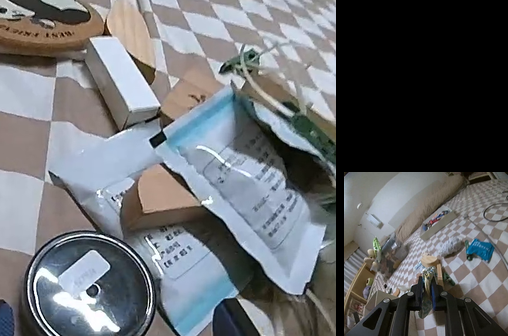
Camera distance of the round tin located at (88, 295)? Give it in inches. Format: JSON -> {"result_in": 4.6}
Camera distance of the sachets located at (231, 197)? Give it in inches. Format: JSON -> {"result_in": 6.3}
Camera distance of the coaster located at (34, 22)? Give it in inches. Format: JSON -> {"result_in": 8.2}
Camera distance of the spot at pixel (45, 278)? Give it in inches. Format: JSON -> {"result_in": 4.5}
